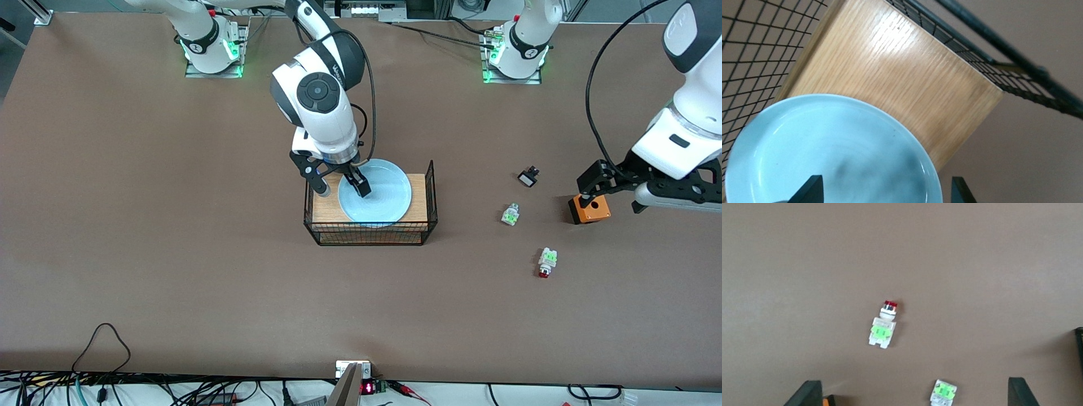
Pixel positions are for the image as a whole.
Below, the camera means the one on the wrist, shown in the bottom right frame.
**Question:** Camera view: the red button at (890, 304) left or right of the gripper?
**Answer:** Left

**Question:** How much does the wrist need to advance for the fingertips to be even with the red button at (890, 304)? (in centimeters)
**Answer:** 40.5 centimeters

